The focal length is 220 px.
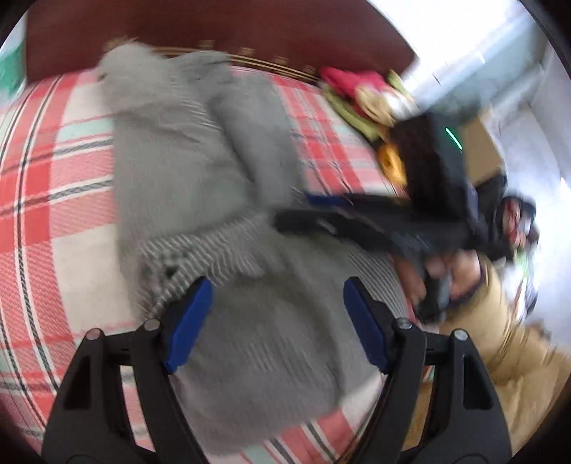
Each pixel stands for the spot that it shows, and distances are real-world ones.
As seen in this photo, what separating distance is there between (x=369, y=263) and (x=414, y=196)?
60 mm

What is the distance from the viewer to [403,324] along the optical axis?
7.3cm

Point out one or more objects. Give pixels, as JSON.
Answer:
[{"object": "garment", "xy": [200, 150]}]

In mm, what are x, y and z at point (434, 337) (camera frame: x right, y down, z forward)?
(69, 48, 72)

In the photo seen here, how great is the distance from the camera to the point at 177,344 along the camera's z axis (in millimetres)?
67

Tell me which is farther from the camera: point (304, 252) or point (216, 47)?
point (216, 47)

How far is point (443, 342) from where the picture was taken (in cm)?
6.7

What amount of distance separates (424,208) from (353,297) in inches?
2.81

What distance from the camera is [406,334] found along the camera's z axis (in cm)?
6.6

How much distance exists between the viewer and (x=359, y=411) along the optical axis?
16.9 centimetres

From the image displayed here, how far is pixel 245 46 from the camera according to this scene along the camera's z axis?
25.1cm

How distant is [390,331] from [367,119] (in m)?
0.39

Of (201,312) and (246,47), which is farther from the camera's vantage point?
(246,47)

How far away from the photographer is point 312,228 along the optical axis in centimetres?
13.7

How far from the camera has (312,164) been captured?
28.5cm

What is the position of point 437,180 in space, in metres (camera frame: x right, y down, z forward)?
(0.086, -0.027, 0.095)

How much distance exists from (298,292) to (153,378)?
4.58 inches

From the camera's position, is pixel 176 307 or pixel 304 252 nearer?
pixel 176 307
